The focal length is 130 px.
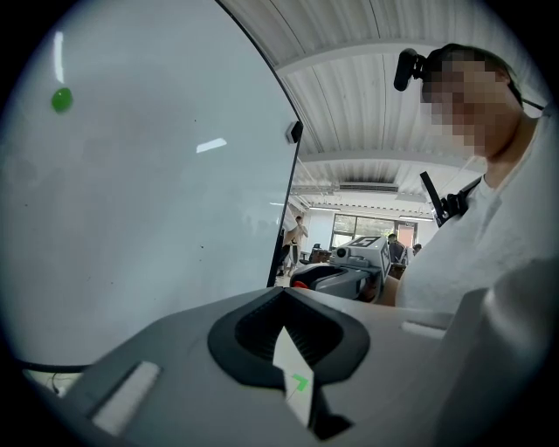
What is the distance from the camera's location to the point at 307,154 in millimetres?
2682

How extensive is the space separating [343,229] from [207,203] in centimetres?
495.1

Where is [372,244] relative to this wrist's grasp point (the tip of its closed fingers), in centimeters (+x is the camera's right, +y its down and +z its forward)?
(15.1, -1.6, 9.2)

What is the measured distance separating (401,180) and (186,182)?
4009 millimetres

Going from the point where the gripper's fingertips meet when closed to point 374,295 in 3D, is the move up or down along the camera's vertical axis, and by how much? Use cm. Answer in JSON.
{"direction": "down", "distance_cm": 6.3}

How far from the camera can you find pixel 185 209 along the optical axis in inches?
8.24

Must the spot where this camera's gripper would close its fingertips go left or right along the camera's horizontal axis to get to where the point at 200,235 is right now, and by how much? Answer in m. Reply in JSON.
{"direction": "left", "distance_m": 0.171}

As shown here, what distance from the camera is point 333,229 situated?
461.5 centimetres

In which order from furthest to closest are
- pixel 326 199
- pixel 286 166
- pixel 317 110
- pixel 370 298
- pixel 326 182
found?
pixel 326 199
pixel 326 182
pixel 317 110
pixel 286 166
pixel 370 298

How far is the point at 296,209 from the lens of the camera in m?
4.508

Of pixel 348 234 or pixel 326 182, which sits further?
pixel 348 234

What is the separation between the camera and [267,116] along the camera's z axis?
36.3 centimetres

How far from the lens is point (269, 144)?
39.7 centimetres

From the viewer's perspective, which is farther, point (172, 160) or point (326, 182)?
point (326, 182)

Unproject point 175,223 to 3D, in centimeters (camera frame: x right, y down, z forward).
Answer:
(-18.5, 0.2, 19.6)

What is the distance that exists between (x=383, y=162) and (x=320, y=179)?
5.891 ft

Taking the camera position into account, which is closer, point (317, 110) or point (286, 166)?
point (286, 166)

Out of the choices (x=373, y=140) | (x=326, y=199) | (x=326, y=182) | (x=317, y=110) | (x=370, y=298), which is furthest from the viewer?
(x=326, y=199)

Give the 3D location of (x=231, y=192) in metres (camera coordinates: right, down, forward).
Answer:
(-0.119, -0.072, 0.298)

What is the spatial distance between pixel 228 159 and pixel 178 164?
0.116 metres

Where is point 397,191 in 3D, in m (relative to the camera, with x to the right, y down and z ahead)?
(2.912, -0.774, 2.616)

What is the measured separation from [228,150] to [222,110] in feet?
0.316

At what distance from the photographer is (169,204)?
0.183m

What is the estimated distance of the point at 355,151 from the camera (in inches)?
85.28

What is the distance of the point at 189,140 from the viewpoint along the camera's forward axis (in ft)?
0.618

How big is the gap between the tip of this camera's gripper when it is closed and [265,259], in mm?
367

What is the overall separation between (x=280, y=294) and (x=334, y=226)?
196.90 inches
